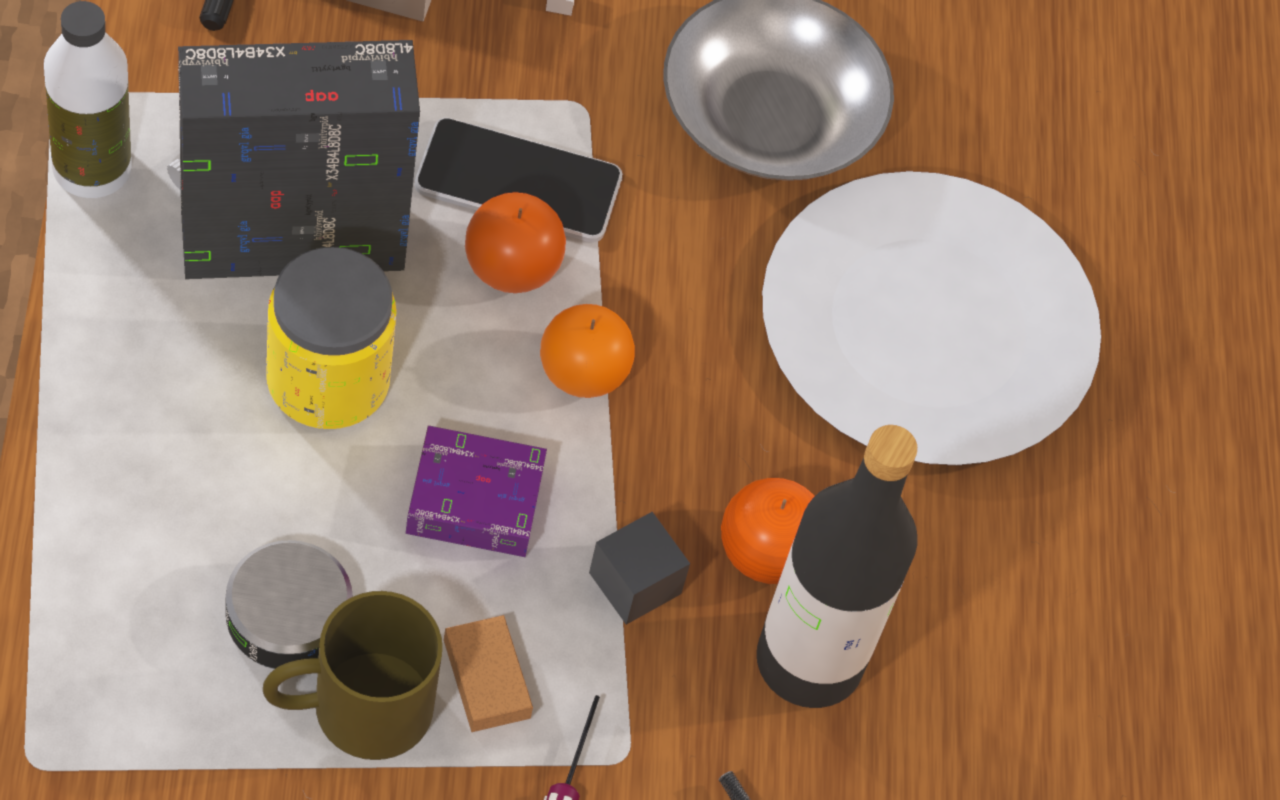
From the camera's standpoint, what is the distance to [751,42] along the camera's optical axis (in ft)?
7.75

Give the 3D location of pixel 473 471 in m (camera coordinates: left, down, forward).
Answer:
(0.116, 0.050, 2.123)

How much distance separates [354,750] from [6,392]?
1170mm

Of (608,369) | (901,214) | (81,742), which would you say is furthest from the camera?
(901,214)

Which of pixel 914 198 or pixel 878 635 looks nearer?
pixel 878 635

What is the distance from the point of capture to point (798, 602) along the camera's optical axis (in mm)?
1990

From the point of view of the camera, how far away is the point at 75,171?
2204 millimetres

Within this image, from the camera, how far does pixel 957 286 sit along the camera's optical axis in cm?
228.1

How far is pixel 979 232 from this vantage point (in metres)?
2.30

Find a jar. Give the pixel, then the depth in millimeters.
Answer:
[330, 338], 2064 millimeters

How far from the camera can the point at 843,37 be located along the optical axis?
2.35 meters

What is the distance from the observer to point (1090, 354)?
7.386 feet

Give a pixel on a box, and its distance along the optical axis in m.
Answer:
[488,673], 2.057 m

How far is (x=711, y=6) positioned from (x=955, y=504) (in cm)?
43.9

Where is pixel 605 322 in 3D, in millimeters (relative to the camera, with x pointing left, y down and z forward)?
(24, -55, 2160)

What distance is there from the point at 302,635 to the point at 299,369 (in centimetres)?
18.6

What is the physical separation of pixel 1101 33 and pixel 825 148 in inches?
10.41

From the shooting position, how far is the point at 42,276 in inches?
86.42
